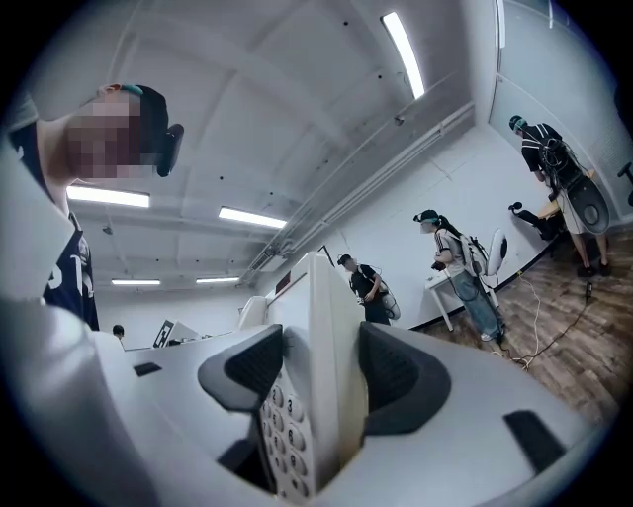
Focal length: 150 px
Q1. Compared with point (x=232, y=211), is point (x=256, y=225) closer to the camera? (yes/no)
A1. no

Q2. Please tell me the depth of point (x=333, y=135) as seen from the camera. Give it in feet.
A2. Looking through the camera, point (x=333, y=135) is about 8.2 ft away.

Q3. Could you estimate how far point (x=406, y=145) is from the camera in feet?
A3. The depth of point (x=406, y=145) is 8.2 ft.

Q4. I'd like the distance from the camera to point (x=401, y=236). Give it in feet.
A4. From where the picture was taken, point (x=401, y=236) is about 8.9 ft away.

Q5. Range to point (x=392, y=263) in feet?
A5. From where the picture was taken, point (x=392, y=263) is about 9.2 ft away.

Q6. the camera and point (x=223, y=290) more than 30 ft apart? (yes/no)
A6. no

